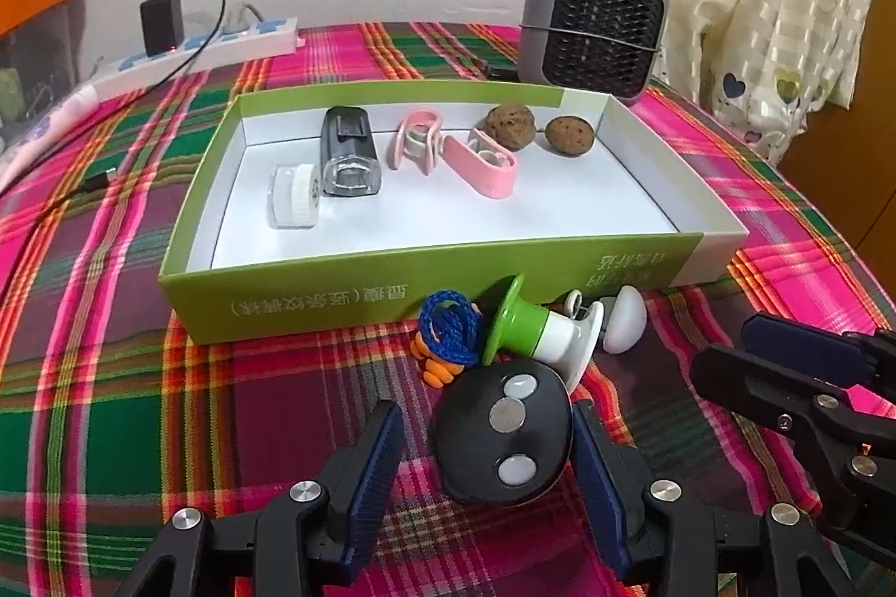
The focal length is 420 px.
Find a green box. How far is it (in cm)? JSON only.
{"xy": [321, 311], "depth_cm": 13.0}
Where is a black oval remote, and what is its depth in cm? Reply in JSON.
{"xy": [501, 440], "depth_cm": 10.8}
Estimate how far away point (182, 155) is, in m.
0.20
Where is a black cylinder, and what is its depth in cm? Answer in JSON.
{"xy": [348, 158], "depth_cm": 17.4}
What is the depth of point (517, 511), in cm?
11.3
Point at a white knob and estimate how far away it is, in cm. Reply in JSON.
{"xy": [623, 318], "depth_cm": 13.9}
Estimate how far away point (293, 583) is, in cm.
5.1
